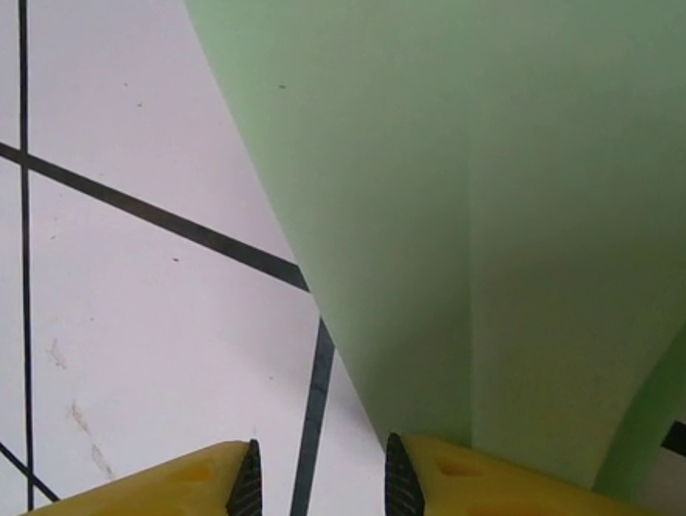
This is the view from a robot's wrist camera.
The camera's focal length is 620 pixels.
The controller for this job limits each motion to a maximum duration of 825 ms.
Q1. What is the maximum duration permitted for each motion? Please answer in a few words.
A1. 825 ms

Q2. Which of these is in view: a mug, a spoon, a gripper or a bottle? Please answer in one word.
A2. Gripper

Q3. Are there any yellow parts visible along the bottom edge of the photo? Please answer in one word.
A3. Yes

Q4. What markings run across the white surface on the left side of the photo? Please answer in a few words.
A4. Dark straight lines

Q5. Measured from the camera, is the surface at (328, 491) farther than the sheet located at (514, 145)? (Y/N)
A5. Y

